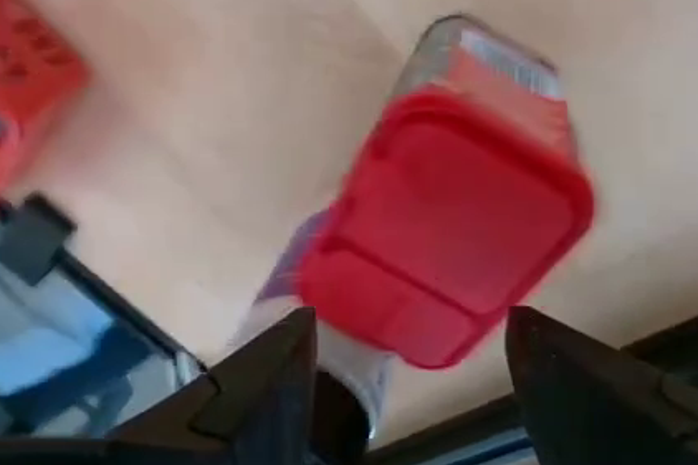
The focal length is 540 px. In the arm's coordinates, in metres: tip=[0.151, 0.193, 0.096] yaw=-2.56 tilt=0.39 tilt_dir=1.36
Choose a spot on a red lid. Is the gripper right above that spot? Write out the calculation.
Red lid: at (454, 217)
Spot straight below the gripper: (423, 285)
Error right in the picture ≈ 0.005 m
Error up in the picture ≈ 0.018 m
Picture right, in the arm's axes = (cos(yaw), sin(yaw)) = (cos(-2.56), sin(-2.56)) = (-0.836, -0.549)
Picture up, in the arm's axes = (-sin(yaw), cos(yaw)) = (0.549, -0.836)
Move = error right · picture right + error up · picture up = 0.005 · (-0.836, -0.549) + 0.018 · (0.549, -0.836) = (0.006, -0.018) m
Goal = tip + move = (0.151, 0.193) + (0.006, -0.018) = (0.157, 0.175) m
Distance to move = √(0.006² + (-0.018)²) = 0.019 m
Lined up (within 0.02 m)? 0.019 < 0.02, so yes
